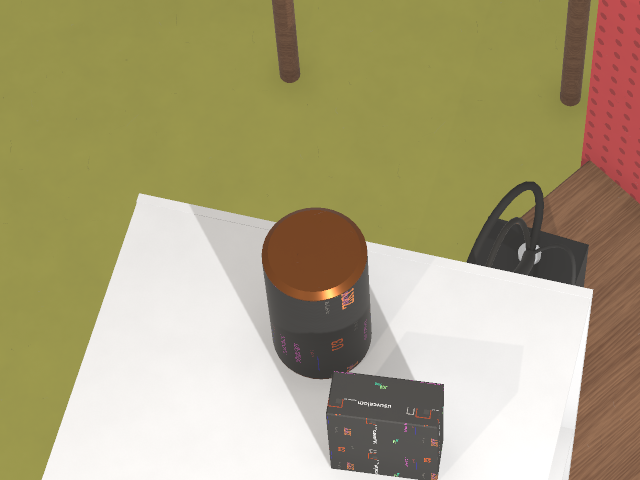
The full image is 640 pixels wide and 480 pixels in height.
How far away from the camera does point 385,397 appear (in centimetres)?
144.9

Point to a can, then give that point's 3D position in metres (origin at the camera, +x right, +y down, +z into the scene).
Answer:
[318,292], at (-0.001, 0.032, 1.446)

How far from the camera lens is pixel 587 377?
7.417 feet

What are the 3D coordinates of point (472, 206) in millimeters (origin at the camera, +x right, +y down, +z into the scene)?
(200, -44, 3080)

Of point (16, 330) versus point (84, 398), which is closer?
point (84, 398)

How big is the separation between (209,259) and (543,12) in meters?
1.697

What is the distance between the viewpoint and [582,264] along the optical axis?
2.156 metres

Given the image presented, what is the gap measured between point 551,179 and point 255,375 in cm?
158.7

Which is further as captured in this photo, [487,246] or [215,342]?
[487,246]

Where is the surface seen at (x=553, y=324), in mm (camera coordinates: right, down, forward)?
(155, 56, 1564)

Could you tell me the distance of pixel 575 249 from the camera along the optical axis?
2158mm

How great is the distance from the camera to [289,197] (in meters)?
3.098

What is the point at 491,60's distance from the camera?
3186 millimetres

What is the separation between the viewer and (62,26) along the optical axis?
3.243 metres

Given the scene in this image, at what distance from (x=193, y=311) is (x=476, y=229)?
1.512 metres

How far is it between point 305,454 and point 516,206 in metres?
1.584

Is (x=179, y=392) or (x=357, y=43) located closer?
(x=179, y=392)

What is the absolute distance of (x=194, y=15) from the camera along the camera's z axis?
127.65 inches
